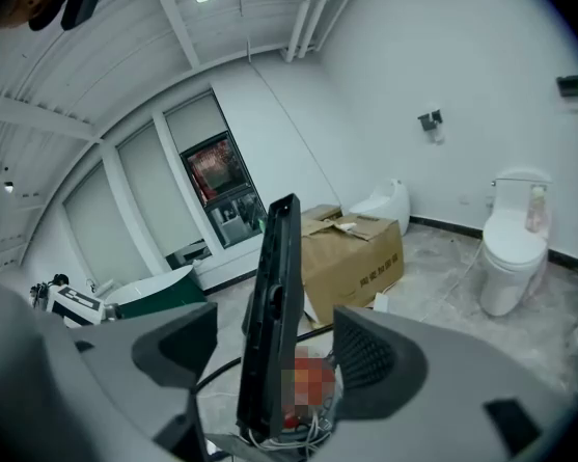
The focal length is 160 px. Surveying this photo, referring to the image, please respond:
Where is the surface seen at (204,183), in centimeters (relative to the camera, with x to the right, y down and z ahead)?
(-112.1, -64.1, 186.7)

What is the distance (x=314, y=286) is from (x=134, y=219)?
230.9 cm

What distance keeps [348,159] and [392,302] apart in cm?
168.7

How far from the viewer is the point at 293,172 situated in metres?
1.802

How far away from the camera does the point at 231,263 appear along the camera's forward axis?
1.864 meters

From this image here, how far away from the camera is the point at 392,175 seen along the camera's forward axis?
1588 mm

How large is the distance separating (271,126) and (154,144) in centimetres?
159.4

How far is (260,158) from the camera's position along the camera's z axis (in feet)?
5.571

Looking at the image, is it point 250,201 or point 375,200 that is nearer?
point 375,200

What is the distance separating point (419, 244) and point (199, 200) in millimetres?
2531

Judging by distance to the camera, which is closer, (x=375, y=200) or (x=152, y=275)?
(x=375, y=200)

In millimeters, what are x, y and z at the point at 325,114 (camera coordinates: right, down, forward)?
(489, -1476, 1704)

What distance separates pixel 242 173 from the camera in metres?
1.933

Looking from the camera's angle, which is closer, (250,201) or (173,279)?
(173,279)

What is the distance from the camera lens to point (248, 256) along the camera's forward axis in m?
1.906

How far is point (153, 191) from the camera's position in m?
1.610

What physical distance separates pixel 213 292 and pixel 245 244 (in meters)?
0.783

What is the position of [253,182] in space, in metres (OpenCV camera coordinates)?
(-0.408, -0.570, 1.741)

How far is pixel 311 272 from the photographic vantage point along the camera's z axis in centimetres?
81.6

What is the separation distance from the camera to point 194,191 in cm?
176.5

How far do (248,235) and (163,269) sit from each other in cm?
130.8
